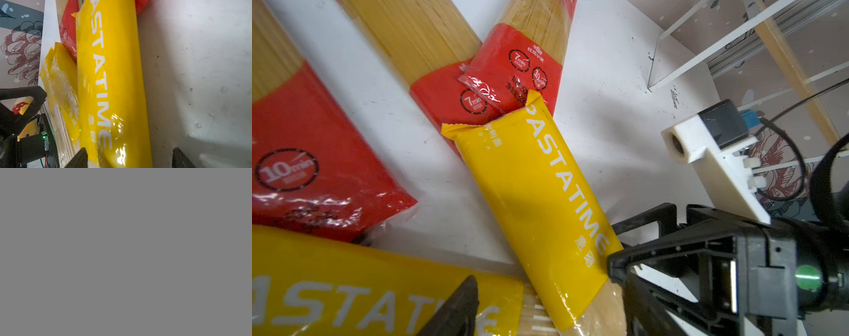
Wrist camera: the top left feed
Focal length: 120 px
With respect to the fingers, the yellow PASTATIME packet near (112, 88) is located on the left.
